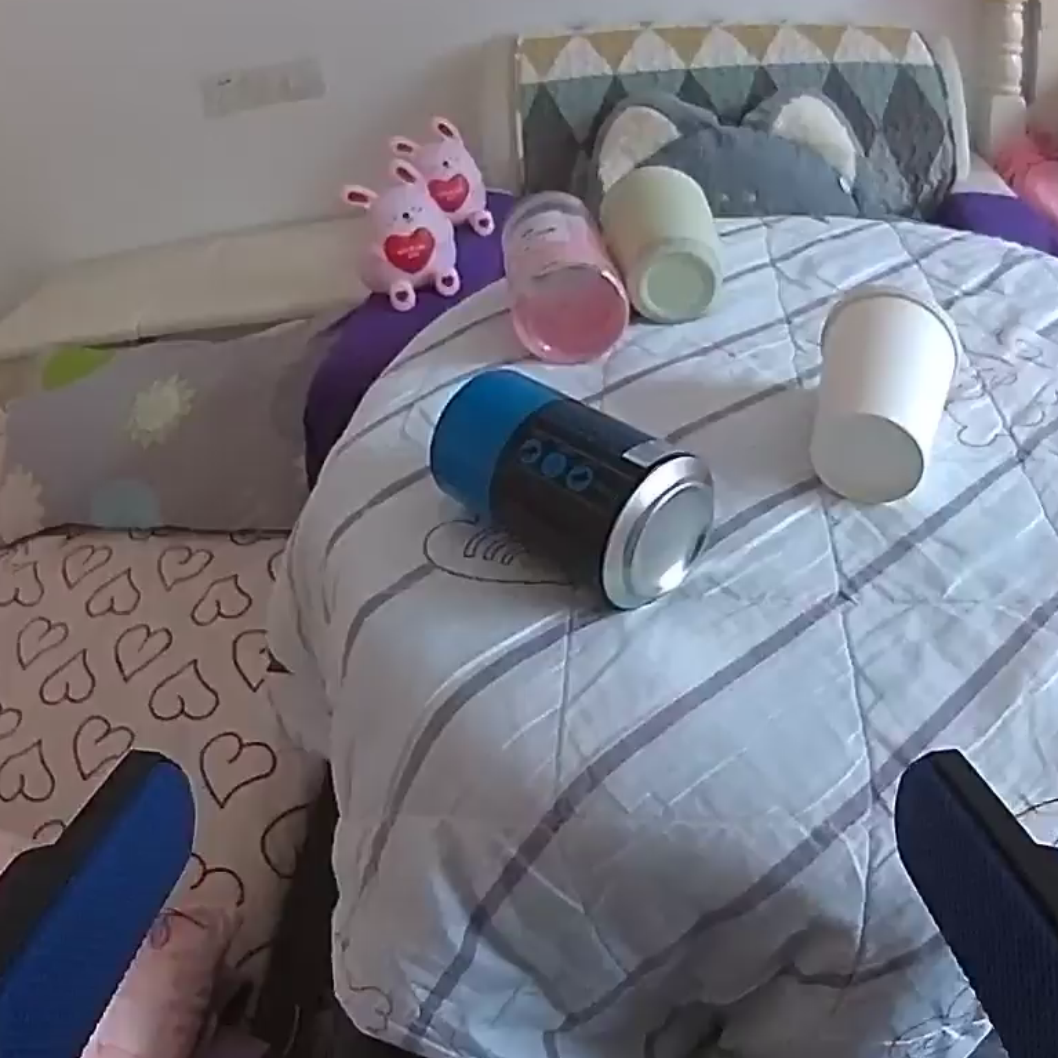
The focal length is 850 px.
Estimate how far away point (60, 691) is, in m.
0.925
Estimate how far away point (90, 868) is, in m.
0.080
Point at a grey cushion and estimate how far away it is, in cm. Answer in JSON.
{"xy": [738, 159], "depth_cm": 104.6}
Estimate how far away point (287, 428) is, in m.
1.094
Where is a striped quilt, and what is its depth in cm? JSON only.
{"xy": [835, 711], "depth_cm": 28.4}
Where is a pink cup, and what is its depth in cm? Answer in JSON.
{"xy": [562, 276], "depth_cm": 46.9}
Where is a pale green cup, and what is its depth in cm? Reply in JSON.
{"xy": [662, 248], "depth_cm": 49.0}
